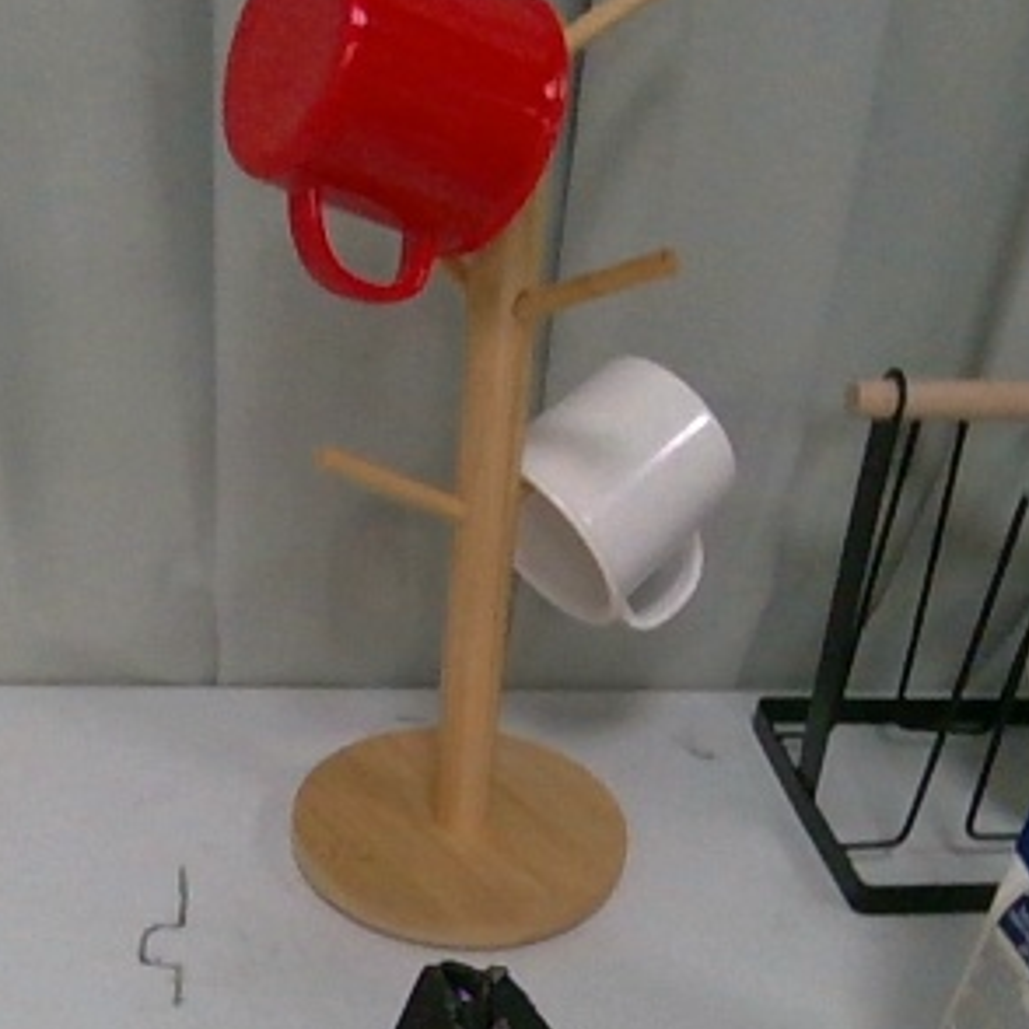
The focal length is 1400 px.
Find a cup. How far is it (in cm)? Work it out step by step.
Position in the image: (393, 82)
Endpoints: (225, 70), (536, 177)
Size in the image = √((536 - 225)² + (177 - 70)²) = 329 px
Physical size ≈ 8.8 cm
Depth = focal length × physical size / size in the image = 1400 × 8.8 / 329 = 37.4 cm
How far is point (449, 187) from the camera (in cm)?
36.8
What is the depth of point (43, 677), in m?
0.63
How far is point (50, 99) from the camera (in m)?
0.47
